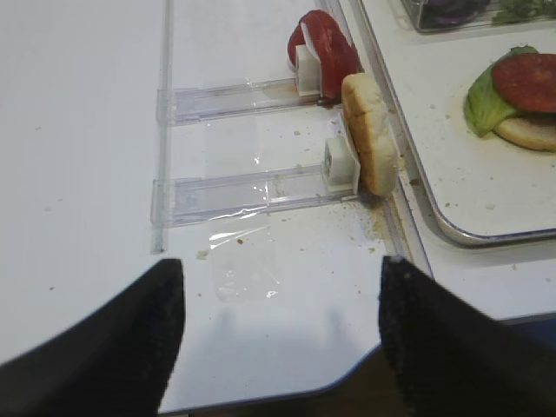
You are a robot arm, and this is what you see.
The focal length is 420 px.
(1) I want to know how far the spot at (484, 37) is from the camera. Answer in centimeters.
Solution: 41.1 cm
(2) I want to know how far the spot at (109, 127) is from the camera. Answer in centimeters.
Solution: 37.5 cm
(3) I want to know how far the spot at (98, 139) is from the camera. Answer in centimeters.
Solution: 36.8 cm
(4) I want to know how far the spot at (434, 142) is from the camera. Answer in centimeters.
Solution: 34.4 cm
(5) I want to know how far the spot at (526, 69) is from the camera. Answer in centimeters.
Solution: 34.2 cm
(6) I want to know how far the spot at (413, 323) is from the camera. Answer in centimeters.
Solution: 9.4 cm
